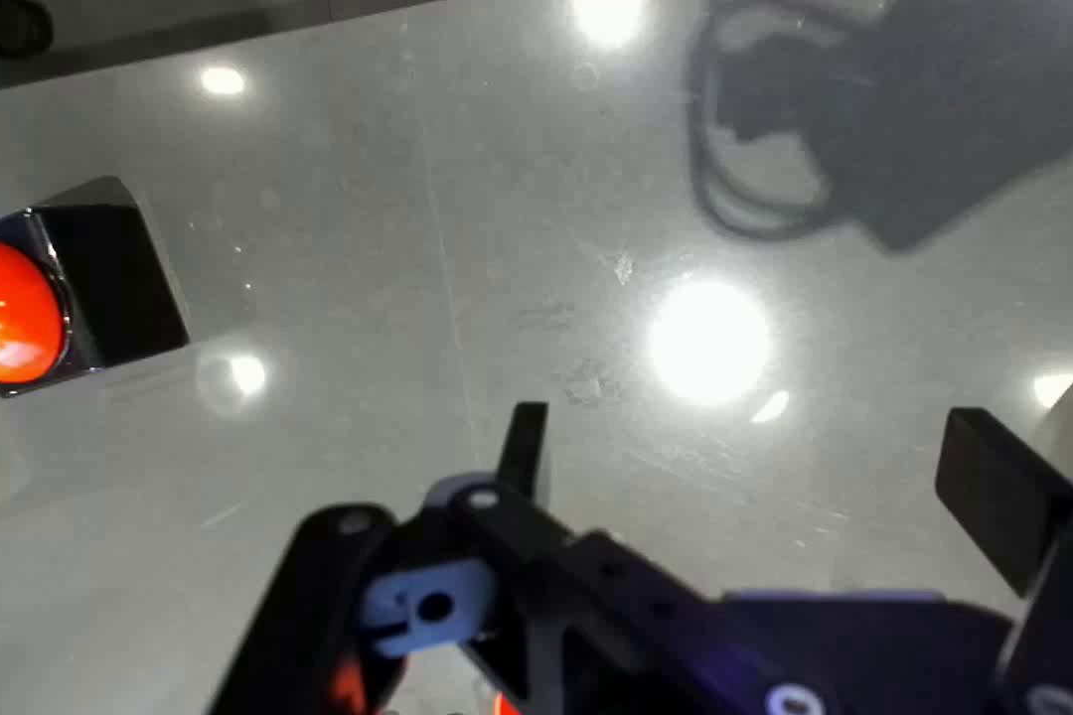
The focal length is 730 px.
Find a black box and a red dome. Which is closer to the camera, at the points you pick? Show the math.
Black box: at (116, 278), depth ≈ 51.1 cm
Red dome: at (12, 314), depth ≈ 45.4 cm
Depths: 45.4 < 51.1
Closer: red dome
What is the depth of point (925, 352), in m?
0.424
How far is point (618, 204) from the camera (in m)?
0.449
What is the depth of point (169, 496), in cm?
58.7
